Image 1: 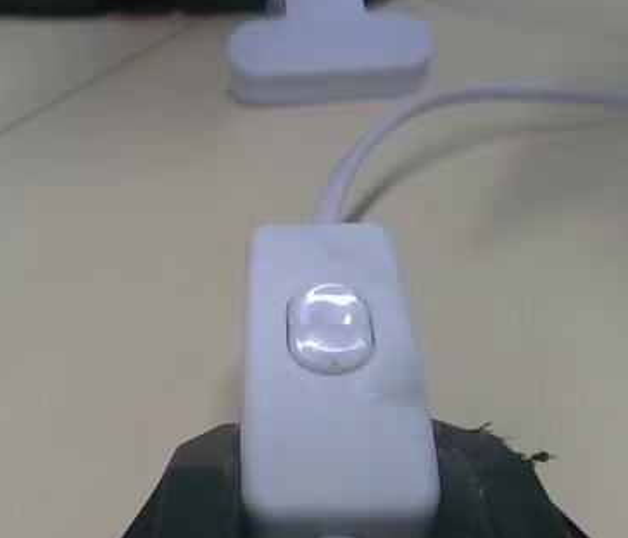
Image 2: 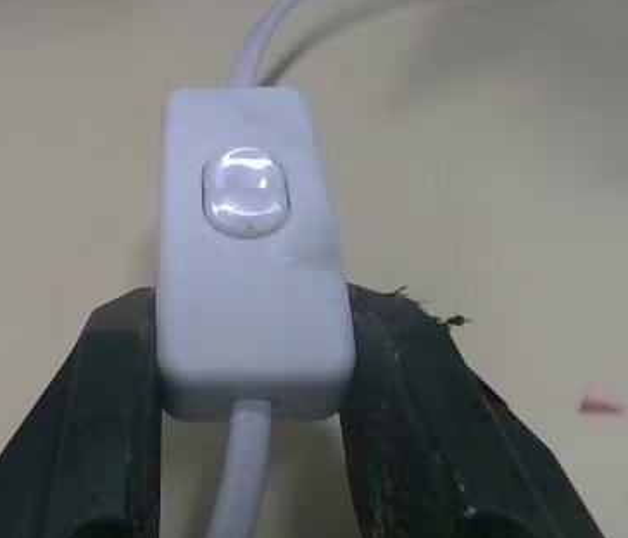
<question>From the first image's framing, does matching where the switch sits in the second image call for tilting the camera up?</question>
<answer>No</answer>
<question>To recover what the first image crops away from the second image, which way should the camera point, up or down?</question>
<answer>Down</answer>
